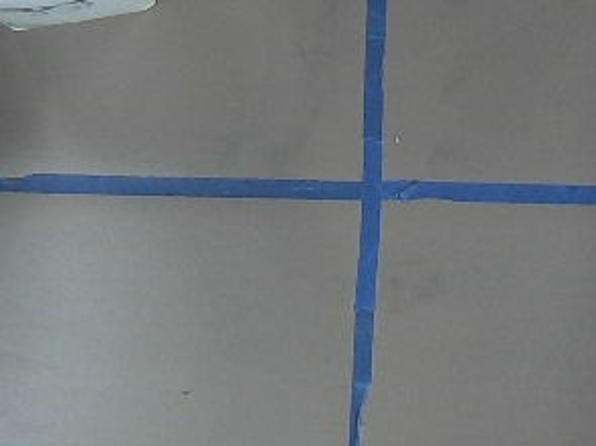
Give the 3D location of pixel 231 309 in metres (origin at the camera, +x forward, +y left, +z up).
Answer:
(0.488, 0.035, -0.045)

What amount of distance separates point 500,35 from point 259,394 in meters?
0.221

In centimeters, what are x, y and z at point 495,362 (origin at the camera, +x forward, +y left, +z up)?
(49.6, -10.4, -7.3)

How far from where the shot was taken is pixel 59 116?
18.62 inches

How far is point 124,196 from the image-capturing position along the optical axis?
47.9 centimetres

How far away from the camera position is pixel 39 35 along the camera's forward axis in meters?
0.468

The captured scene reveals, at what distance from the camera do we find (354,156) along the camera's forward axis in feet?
1.577

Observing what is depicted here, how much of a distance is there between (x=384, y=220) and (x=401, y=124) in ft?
0.164

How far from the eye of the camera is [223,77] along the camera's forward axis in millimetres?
474

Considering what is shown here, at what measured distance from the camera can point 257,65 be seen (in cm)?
47.3

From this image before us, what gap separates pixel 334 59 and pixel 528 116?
10.2 centimetres

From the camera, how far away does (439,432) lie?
500mm

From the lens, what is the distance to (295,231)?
0.484m

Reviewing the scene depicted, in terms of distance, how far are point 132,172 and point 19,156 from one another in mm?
58

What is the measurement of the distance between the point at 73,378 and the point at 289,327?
11.7cm

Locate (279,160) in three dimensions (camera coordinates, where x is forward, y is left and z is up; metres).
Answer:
(0.479, 0.009, 0.032)

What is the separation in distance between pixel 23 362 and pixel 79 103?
0.139m

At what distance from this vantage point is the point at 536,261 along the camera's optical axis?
490 millimetres
